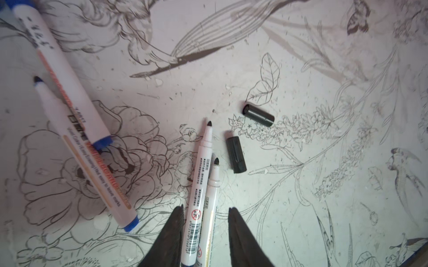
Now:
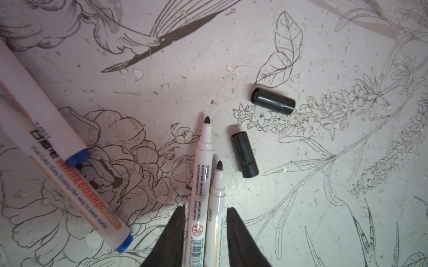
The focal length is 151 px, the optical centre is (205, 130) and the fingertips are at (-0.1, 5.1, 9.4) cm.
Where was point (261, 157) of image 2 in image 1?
[248, 159]
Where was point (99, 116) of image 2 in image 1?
[122, 111]
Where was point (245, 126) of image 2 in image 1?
[237, 133]
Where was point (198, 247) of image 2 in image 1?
[196, 231]
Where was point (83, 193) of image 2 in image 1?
[104, 173]
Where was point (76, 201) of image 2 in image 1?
[97, 179]
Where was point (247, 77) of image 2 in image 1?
[240, 96]
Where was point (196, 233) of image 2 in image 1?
[194, 217]
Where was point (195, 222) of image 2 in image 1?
[194, 207]
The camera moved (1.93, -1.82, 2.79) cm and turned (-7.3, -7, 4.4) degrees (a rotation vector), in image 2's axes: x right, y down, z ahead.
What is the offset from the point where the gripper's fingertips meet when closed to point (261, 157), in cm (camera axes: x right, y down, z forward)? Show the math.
In image 1: (248, 159)
Lens distortion: small
Without the rotation = (248, 159) rotated by (7.3, 7, -4.4) degrees = (269, 136)
Disparity in y = 136 - 157 = -21 px
Pixels from centre = 136 - 130 = 6 px
Depth = (focal length * move down - pixels from centre * move ahead) / disparity = (151 * (-1.82) - 6 * 2.79) / (-21) = (-274.82 - 16.74) / (-21) = -291.56 / (-21) = 13.9 cm
Right of the camera: about 5.2 cm
Down from the camera: about 2.3 cm
Offset = (right, down, depth) - fingertips = (5.2, 2.3, 13.9) - (-0.1, 5.1, 9.4) = (5.3, -2.8, 4.5) cm
If I closed now, would that point be between the fingertips? no
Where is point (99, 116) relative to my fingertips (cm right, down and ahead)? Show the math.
In image 1: (122, 111)
Lens distortion: small
Without the rotation = (122, 111) rotated by (7.3, 7, -4.4) degrees = (141, 98)
Disparity in x = 141 - 99 = 42 px
Pixels from centre = 141 - 205 = -64 px
Depth = (focal length * move right - pixels from centre * move ahead) / disparity = (151 * 1.93 - (-64) * 2.79) / 42 = (291.43 - (-178.56)) / 42 = 469.99 / 42 = 11.2 cm
Right of the camera = (x - centre x) * depth / focal length = (99 - 205) * 11.2 / 151 = -7.9 cm
Down from the camera = (y - centre y) * depth / focal length = (116 - 130) * 11.2 / 151 = -1.0 cm
Offset = (right, down, depth) - fingertips = (-7.9, -1.0, 11.2) - (-0.1, 5.1, 9.4) = (-7.8, -6.1, 1.8) cm
If I closed now, would that point be between the fingertips? no
